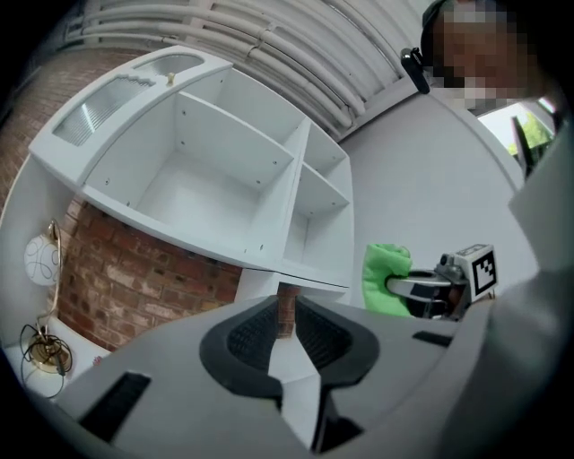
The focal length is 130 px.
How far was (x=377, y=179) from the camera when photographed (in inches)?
33.01

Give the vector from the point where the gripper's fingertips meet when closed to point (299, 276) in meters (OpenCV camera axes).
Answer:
(0.020, 0.057, 0.190)

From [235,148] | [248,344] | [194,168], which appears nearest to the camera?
[248,344]

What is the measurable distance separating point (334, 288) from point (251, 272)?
9.74 inches

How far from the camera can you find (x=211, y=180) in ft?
1.496

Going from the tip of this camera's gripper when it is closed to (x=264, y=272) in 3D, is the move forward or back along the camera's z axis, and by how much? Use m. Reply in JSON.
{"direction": "forward", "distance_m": 0.197}

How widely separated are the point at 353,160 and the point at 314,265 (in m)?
1.065

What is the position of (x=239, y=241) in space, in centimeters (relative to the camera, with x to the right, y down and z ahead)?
(-17.6, 4.7, 47.7)

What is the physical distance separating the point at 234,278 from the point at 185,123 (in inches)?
22.24

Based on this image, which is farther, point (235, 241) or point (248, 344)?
point (235, 241)

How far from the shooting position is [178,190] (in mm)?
383

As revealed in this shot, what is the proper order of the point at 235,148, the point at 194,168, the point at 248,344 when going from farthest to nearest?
the point at 194,168, the point at 235,148, the point at 248,344

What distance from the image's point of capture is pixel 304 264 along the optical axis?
60.5 centimetres

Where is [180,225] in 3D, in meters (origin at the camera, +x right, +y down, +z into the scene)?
(-0.346, -0.011, 0.375)

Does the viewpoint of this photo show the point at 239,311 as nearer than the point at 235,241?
Yes

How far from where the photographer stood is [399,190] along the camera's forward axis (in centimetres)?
68.2

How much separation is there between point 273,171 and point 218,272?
1.384 ft

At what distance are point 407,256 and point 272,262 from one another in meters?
0.239

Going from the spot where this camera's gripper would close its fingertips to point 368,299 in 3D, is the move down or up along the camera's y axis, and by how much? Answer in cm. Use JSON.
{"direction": "down", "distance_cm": 6.6}

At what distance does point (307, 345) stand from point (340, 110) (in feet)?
4.616

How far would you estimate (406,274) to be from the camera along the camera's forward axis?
6.37 inches

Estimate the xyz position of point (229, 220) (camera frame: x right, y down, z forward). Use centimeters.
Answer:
(-21.2, -2.8, 47.2)

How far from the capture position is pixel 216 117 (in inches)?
11.11

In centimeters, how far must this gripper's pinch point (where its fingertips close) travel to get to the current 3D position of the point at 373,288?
16.3

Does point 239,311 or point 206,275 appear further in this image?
point 206,275

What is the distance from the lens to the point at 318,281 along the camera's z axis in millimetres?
335

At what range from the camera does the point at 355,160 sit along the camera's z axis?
1069mm
